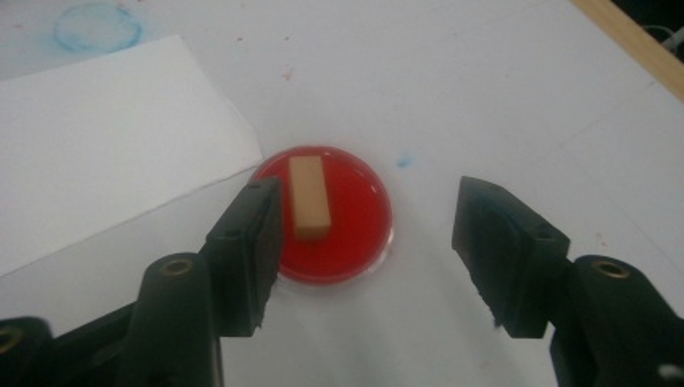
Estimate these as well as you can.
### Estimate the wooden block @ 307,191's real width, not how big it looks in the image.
1.7 cm.

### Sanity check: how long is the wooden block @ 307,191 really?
3.8 cm.

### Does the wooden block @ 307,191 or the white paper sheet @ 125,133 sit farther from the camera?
The white paper sheet.

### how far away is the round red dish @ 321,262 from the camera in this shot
16.9 cm.

